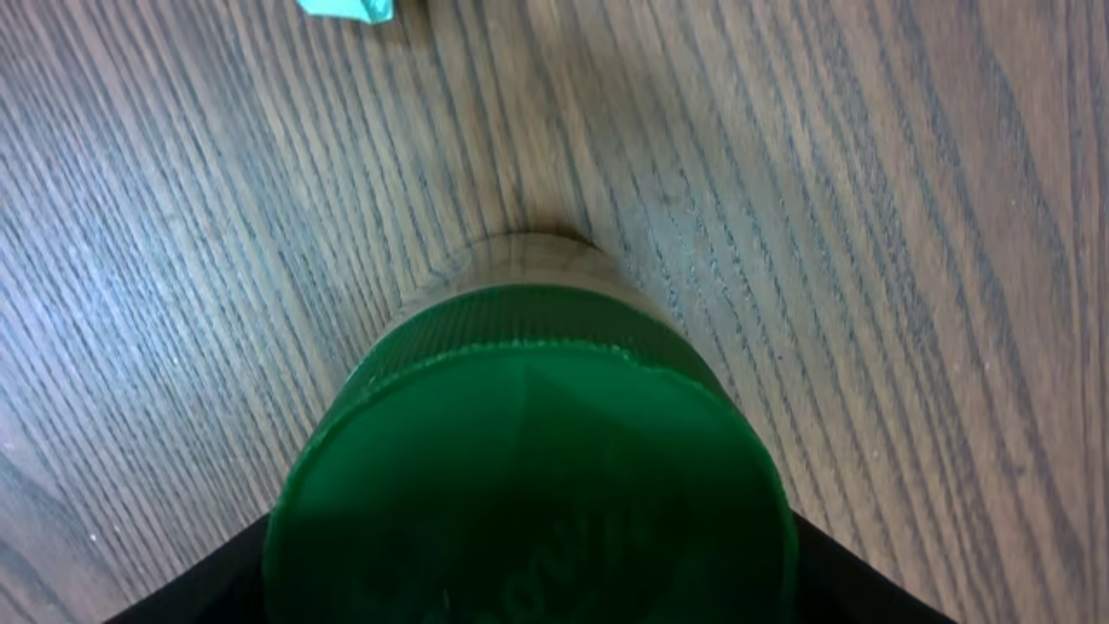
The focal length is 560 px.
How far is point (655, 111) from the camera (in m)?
0.136
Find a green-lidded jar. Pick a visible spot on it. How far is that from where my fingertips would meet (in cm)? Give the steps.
Where the fingertips would meet: at (548, 516), depth ≈ 9.5 cm
Green-lidded jar: at (532, 484), depth ≈ 6.6 cm
Ahead = object depth - fingertip depth = 6.6 - 9.5 = -2.9 cm
Right of the fingertips ≈ -0.2 cm
Down from the fingertips ≈ -1.4 cm
Total distance = sqrt(ahead^2 + right^2 + down^2) = sqrt((-2.9)^2 + (-0.2)^2 + (-1.4)^2) = 3.2 cm
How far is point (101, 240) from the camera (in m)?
0.138
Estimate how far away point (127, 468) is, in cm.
15.3
